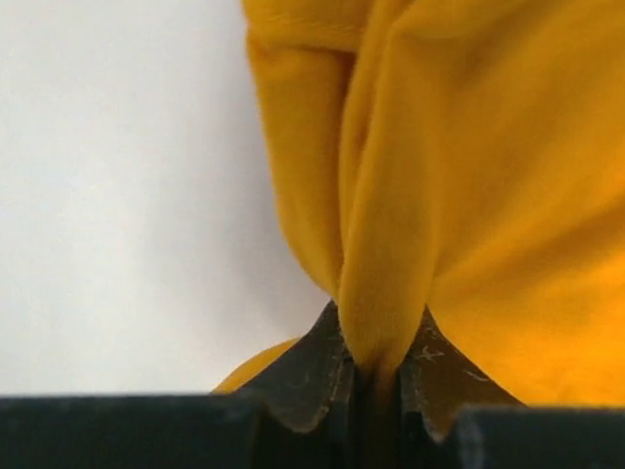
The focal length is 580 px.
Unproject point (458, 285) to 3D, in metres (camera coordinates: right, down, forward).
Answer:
(0.044, 0.015, 0.170)

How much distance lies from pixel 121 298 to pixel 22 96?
0.087 metres

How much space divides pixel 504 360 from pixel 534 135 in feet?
0.242

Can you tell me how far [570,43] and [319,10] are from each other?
66mm

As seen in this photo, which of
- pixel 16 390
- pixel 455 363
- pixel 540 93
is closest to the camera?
pixel 455 363

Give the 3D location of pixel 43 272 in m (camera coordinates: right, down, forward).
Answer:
(-0.113, 0.016, 0.263)

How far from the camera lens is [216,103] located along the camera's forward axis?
0.201m

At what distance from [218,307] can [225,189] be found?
0.164 feet

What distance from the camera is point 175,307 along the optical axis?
0.243 meters

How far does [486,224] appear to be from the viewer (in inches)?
6.33

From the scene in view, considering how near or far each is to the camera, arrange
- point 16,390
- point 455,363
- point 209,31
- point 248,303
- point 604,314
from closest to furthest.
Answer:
point 455,363 → point 604,314 → point 209,31 → point 248,303 → point 16,390

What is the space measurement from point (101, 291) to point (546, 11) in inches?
8.00

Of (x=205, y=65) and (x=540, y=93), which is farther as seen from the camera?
(x=205, y=65)

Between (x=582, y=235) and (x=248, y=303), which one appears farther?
(x=248, y=303)

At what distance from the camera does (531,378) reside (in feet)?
0.597

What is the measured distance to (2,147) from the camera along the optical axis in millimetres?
246

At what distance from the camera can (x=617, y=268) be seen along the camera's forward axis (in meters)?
0.163

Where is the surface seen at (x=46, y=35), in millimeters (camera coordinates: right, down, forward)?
(-94, -71, 218)

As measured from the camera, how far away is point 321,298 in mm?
214

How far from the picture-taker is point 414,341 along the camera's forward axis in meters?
0.103

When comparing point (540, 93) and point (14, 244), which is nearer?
point (540, 93)

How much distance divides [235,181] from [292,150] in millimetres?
56

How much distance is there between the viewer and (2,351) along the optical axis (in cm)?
29.4
